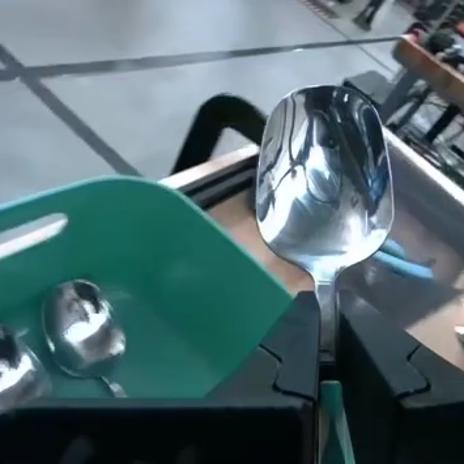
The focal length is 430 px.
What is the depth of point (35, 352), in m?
0.210
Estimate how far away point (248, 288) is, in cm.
21.7
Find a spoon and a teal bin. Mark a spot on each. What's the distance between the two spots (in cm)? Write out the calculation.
Spoon: at (82, 332), depth ≈ 20.9 cm
Teal bin: at (123, 235), depth ≈ 22.8 cm
Gap in the image plane ≈ 5.0 cm
Depth gap = 22.8 - 20.9 = 1.9 cm
Total distance = sqrt(gap in the image plane^2 + depth gap^2) = sqrt(5.0^2 + 1.9^2) = 5.3 cm
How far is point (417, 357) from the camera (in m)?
0.069
